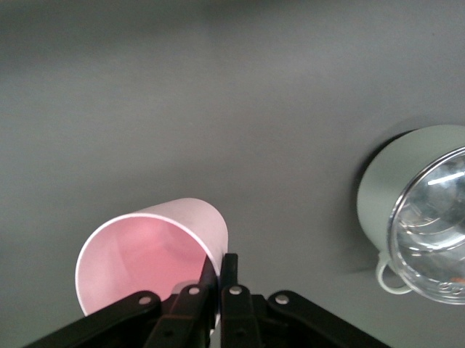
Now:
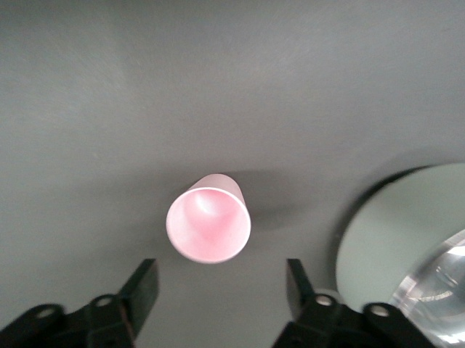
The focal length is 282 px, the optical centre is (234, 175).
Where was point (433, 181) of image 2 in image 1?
[422, 136]
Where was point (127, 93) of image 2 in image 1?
[217, 80]
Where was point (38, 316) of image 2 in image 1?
on the gripper
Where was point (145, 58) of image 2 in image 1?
[230, 56]
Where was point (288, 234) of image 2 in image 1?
[322, 178]
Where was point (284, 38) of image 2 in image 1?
[324, 42]
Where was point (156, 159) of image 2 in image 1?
[234, 126]
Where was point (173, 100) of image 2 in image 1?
[247, 85]
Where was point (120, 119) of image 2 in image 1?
[210, 99]
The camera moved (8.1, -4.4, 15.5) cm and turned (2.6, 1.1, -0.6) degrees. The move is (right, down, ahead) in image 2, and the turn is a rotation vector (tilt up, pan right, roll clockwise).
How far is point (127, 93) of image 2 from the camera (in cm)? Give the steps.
Match in image 1: (217, 80)
Lens distortion: small
With the camera's turn undone = (217, 80) rotated by (-2.6, -1.1, 0.6) degrees = (213, 94)
Parallax in x = 213 − 127 = 86 px
Pixels from centre = 213 − 234 = -21 px
Depth = (focal length × move right − pixels from centre × move ahead) ÷ parallax = (282 × 8.1 − (-21) × 15.5) ÷ 86 = (2284.2 − (-325.5)) ÷ 86 = 2609.7 ÷ 86 = 30.3 cm
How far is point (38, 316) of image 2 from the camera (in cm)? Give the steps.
Match in image 1: it moves with the camera, so can't triangulate
Depth ≈ 10.2 cm
